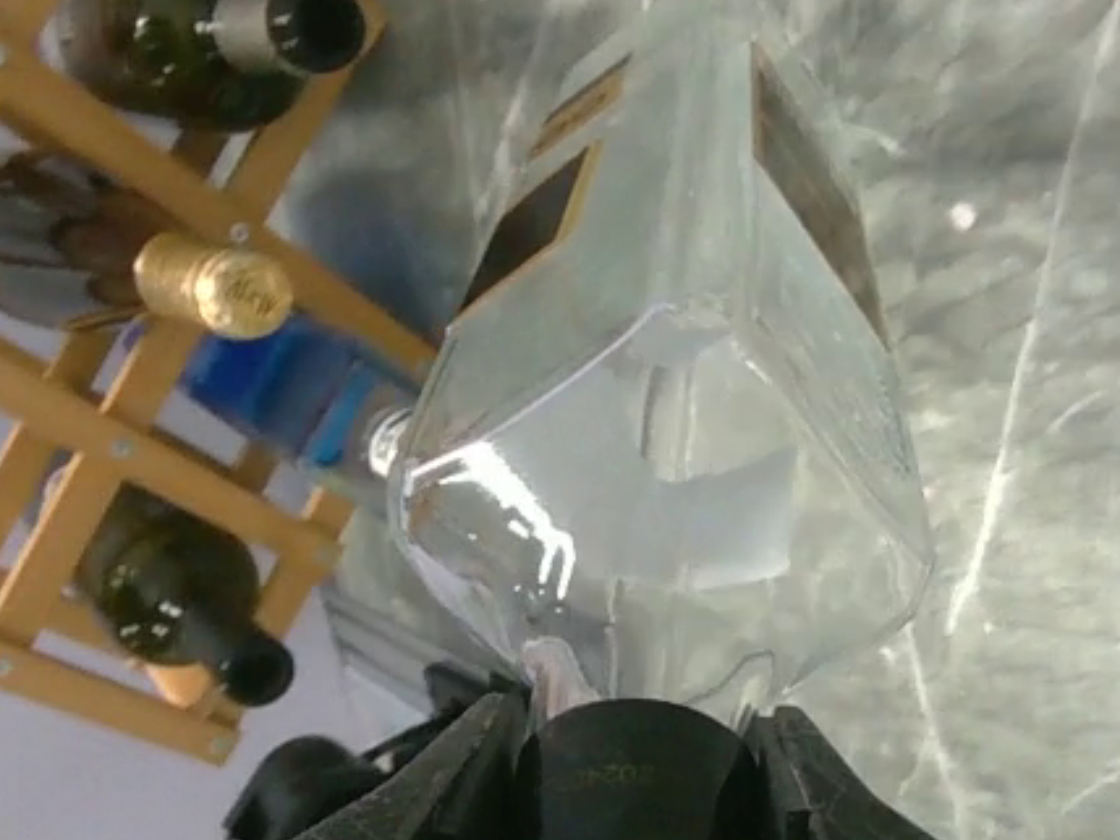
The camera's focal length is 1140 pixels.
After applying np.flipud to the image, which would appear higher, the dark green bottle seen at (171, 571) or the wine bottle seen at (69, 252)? the dark green bottle
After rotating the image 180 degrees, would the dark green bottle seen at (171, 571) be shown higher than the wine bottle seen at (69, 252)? yes
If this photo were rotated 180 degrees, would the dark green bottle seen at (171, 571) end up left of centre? no
